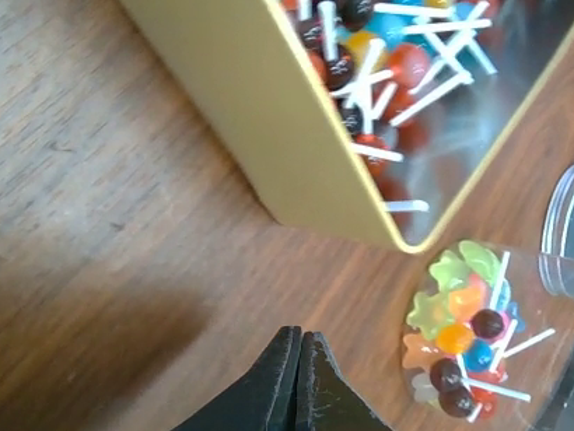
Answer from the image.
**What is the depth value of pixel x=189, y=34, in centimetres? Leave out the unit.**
12.7

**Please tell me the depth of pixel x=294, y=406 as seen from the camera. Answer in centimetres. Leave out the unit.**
9.1

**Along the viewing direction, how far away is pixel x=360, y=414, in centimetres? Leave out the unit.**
8.5

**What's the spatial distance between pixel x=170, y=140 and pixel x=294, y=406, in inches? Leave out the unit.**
3.3

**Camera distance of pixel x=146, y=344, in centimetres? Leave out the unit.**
15.2

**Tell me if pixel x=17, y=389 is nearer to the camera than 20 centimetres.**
yes

